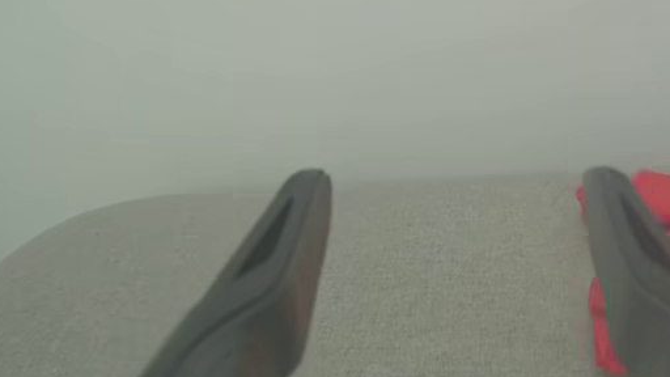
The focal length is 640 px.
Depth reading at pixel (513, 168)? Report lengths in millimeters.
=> about 630 millimeters
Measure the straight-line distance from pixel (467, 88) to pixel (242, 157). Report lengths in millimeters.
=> about 256 millimeters
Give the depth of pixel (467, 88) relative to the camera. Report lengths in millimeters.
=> about 599 millimeters
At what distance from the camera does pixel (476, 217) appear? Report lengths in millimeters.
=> about 410 millimeters
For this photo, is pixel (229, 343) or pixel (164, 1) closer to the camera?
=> pixel (229, 343)
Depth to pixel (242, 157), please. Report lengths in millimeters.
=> about 716 millimeters
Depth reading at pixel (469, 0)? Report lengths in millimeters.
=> about 554 millimeters
